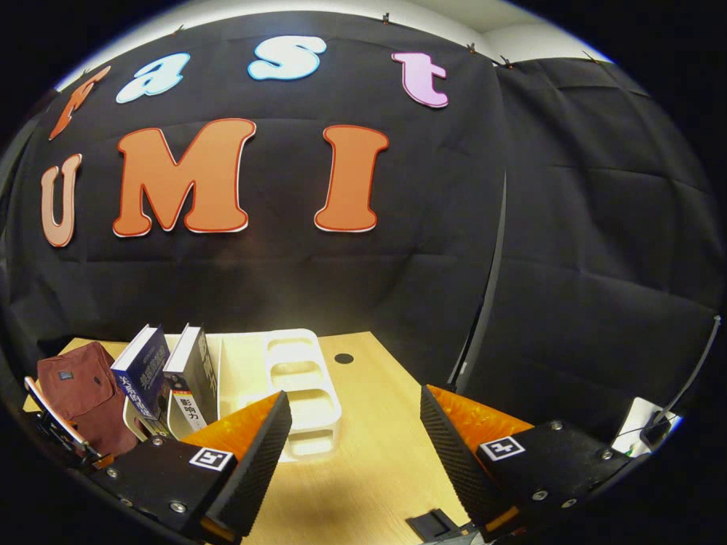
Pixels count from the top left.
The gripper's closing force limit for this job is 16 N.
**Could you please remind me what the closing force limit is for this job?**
The closing force limit is 16 N.

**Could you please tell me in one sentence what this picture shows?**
A two-fingered gripper is held over a light wooden table with books, a dark red bag and a cream-coloured organizer, in front of a black fabric backdrop with colourful letters.

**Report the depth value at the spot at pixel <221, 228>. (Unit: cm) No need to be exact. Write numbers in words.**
fifty-one centimetres

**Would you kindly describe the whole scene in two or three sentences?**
A wide-angle view looks past two black and orange gripper fingers, each with a square marker, towards a light wooden surface. On the left of the surface are a dark red bag, two upright books and a cream-coloured organizer with compartments. Behind them hangs black fabric decorated with large letters in orange, blue and pink tones.

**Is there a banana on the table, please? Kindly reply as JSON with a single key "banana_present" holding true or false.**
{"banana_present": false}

